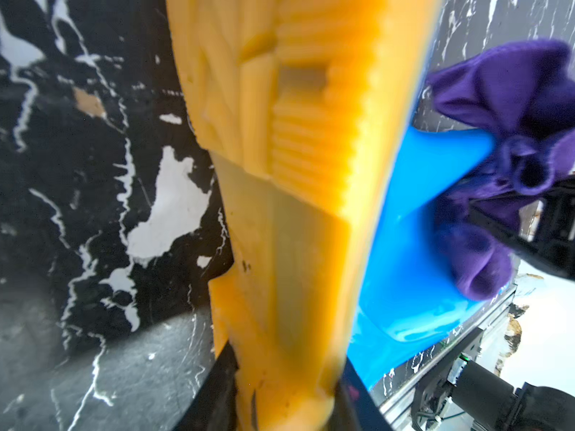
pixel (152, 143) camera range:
8.4 cm
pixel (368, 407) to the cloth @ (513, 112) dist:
15.8 cm
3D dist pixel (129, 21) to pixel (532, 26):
37.2 cm
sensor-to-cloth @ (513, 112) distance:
13.3 cm
